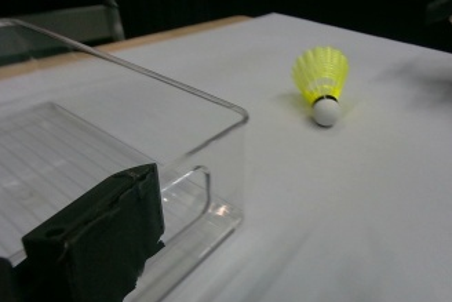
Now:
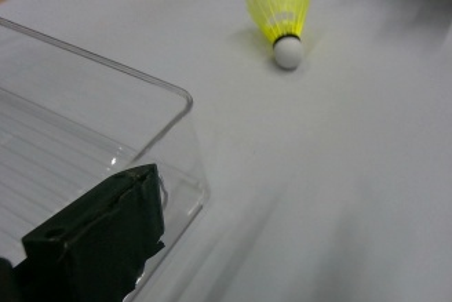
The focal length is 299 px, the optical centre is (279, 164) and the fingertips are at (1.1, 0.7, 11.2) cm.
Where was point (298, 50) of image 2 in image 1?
[336, 110]
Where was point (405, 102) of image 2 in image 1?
[437, 163]
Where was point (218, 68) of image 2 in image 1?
[261, 119]
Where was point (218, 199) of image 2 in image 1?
[250, 226]
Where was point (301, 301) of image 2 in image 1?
out of view
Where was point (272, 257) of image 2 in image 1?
[299, 288]
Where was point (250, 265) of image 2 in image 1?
[276, 293]
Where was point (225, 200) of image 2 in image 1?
[257, 228]
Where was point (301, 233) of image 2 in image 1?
[330, 268]
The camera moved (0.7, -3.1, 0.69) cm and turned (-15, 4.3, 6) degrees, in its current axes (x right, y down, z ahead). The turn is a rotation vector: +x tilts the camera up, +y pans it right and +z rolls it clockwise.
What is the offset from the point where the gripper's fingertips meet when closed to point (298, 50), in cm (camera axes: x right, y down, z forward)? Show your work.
Match in image 1: (336, 110)
Lens distortion: small
Without the rotation = (336, 110) rotated by (15, -4.3, -6) degrees = (306, 19)
Disparity in y = 19 - 50 = -31 px
Pixels from centre = 19 - 164 = -145 px
Depth = (focal length * move down - pixels from centre * move ahead) / disparity = (299 * (-3.1) - (-145) * 0.69) / (-31) = (-926.9 - (-100.05)) / (-31) = -826.85 / (-31) = 26.7 cm
Right of the camera = (x - centre x) * depth / focal length = (298 - 279) * 26.7 / 299 = 1.7 cm
Down from the camera = (y - centre y) * depth / focal length = (50 - 164) * 26.7 / 299 = -10.2 cm
From the fingertips = (right, down, depth) - fingertips = (1.7, -10.2, 26.7) - (1.1, 0.7, 11.2) = (0.6, -10.9, 15.5) cm
Would the fingertips close on that exact spot? no
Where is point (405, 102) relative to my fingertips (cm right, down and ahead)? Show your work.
Match in image 1: (437, 163)
Lens distortion: small
Without the rotation = (437, 163) rotated by (15, -4.3, -6) degrees = (410, 69)
Disparity in y = 69 - 102 = -33 px
Pixels from centre = 69 - 164 = -95 px
Depth = (focal length * move down - pixels from centre * move ahead) / disparity = (299 * (-3.1) - (-95) * 0.69) / (-33) = (-926.9 - (-65.55)) / (-33) = -861.35 / (-33) = 26.1 cm
Right of the camera = (x - centre x) * depth / focal length = (405 - 279) * 26.1 / 299 = 11.0 cm
Down from the camera = (y - centre y) * depth / focal length = (102 - 164) * 26.1 / 299 = -5.4 cm
From the fingertips = (right, down, depth) - fingertips = (11.0, -5.4, 26.1) - (1.1, 0.7, 11.2) = (9.9, -6.1, 14.9) cm
Would the fingertips close on that exact spot? no
